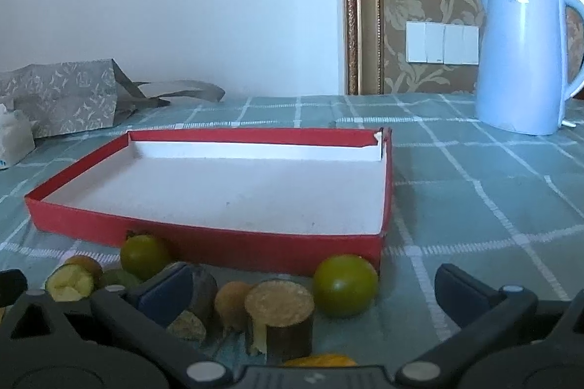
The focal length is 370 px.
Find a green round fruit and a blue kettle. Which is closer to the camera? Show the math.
Green round fruit: pixel (344, 281), depth ≈ 18.6 cm
Blue kettle: pixel (522, 90), depth ≈ 47.1 cm
Depths: 18.6 < 47.1
Answer: green round fruit
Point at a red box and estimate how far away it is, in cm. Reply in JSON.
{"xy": [161, 174], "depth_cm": 37.9}
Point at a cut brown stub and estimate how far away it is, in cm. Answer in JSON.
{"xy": [279, 307], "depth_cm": 16.3}
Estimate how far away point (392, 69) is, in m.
0.754
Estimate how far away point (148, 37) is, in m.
0.779
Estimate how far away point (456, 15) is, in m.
0.711
